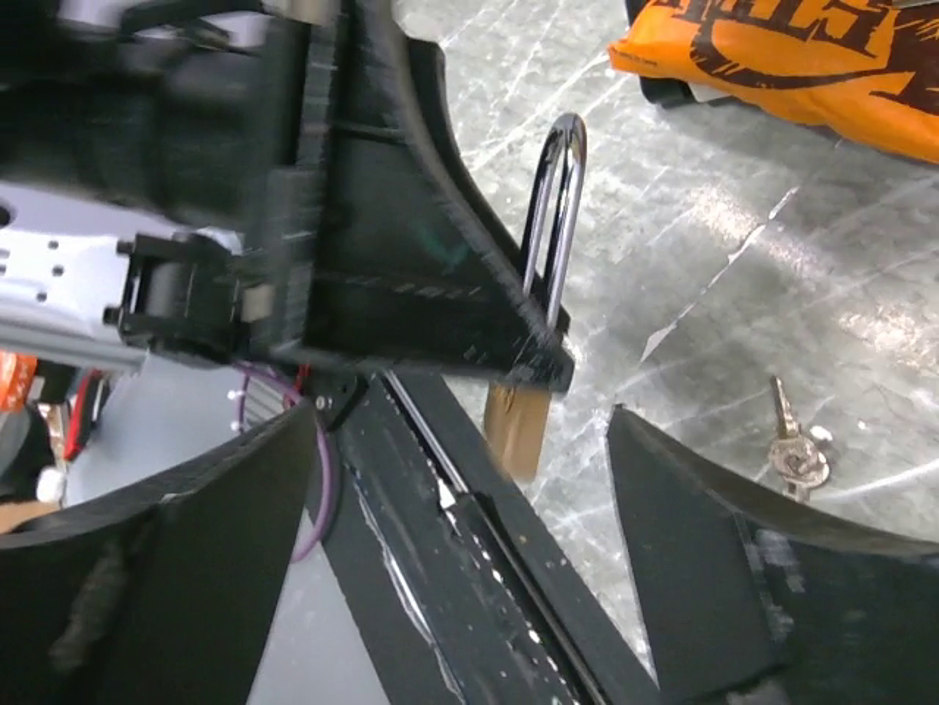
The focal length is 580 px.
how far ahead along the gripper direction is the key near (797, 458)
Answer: 4.1 cm
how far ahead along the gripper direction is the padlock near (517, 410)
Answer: 2.4 cm
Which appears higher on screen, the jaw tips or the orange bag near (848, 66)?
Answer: the orange bag near (848, 66)
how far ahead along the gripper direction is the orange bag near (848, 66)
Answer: 14.1 cm
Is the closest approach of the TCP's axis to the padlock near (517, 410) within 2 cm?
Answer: no
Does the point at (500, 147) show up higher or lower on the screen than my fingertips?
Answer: higher
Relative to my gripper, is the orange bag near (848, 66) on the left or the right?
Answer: right
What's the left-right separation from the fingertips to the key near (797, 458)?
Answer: 14.1 cm right
